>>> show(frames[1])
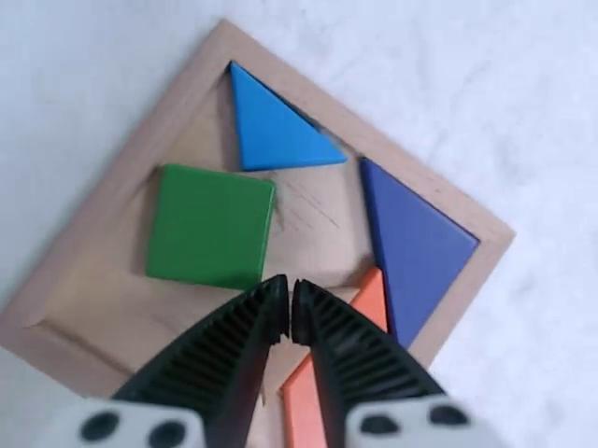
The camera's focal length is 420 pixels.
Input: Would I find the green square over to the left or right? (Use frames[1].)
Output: Left
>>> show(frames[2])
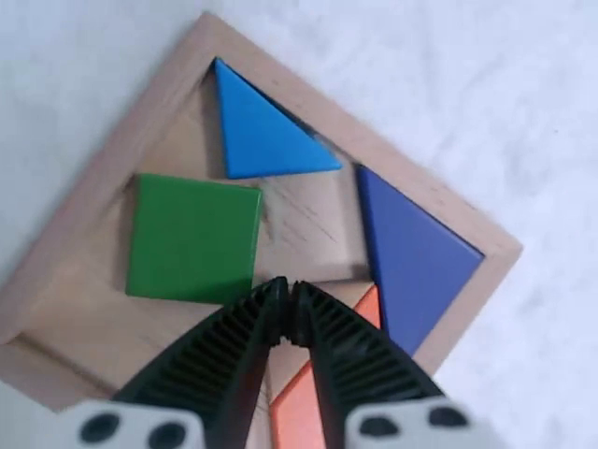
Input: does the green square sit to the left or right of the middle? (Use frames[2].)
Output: Left
